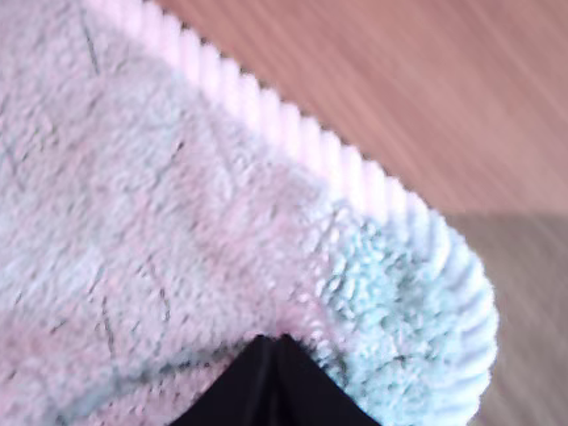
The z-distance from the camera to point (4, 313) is 13cm.
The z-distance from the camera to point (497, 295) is 13cm.
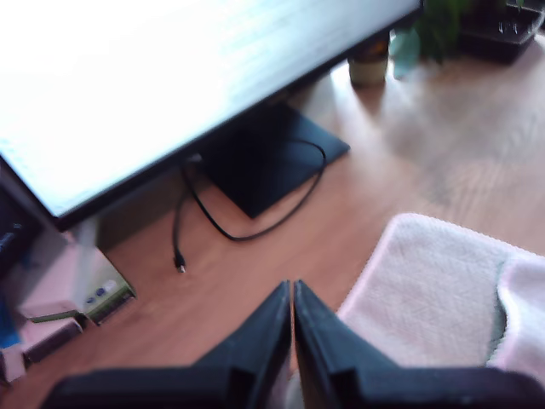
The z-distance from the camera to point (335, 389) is 7cm.
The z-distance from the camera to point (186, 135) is 40cm.
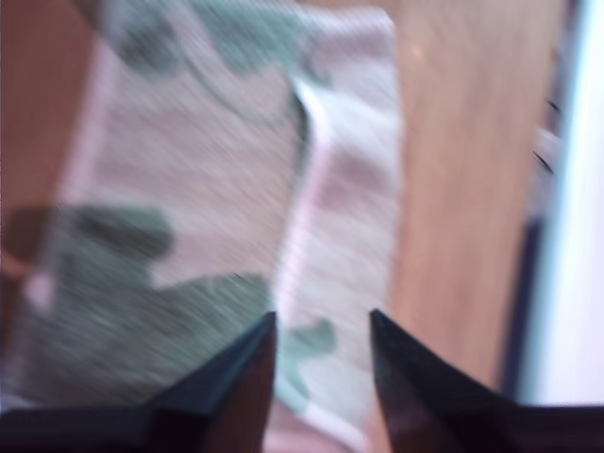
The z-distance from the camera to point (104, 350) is 24cm.
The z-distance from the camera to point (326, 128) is 29cm.
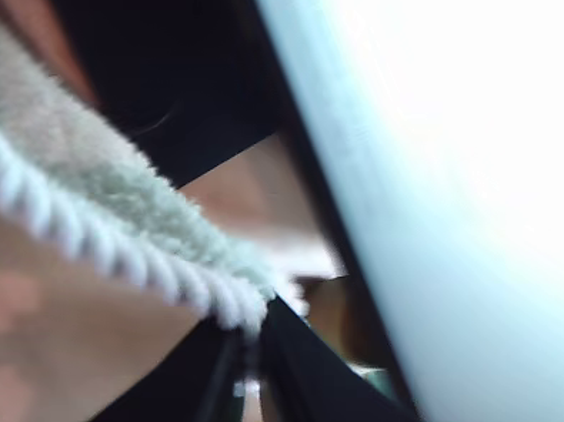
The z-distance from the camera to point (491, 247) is 29cm.
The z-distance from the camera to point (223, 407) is 10cm.
